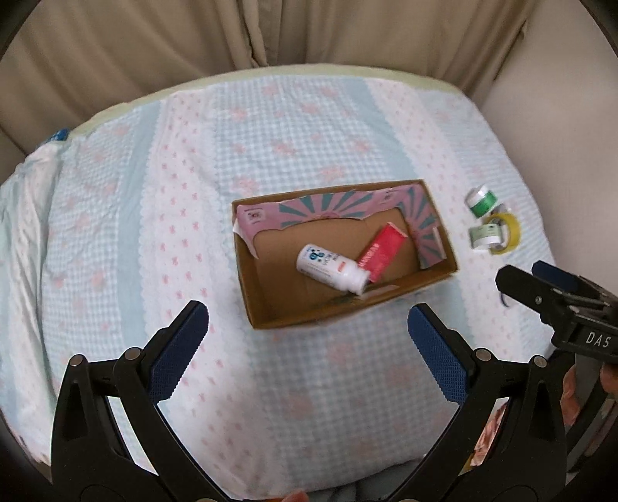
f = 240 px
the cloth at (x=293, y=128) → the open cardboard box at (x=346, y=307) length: 40 centimetres.
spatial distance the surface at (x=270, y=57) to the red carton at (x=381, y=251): 77 centimetres.
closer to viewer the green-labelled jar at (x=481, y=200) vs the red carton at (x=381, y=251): The red carton.
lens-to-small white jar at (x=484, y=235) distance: 41 centimetres.
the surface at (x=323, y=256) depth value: 35 centimetres.
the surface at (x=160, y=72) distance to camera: 49 centimetres.
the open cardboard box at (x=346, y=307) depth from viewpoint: 28 centimetres.
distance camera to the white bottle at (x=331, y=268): 33 centimetres.
